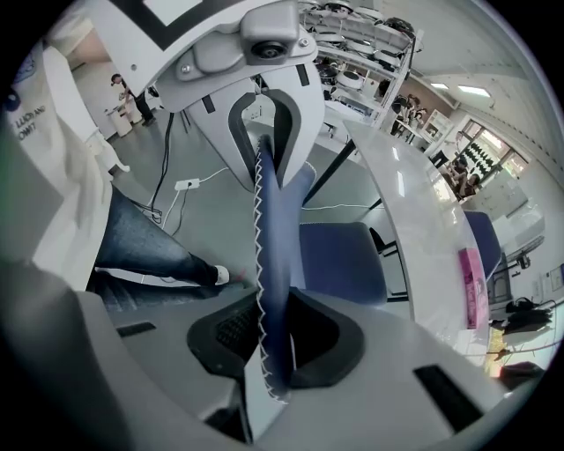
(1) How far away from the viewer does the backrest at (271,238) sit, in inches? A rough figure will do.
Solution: The depth is 4 inches.
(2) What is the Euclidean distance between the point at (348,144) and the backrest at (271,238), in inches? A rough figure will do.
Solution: approx 26 inches
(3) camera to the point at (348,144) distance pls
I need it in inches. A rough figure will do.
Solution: Approximately 21 inches.
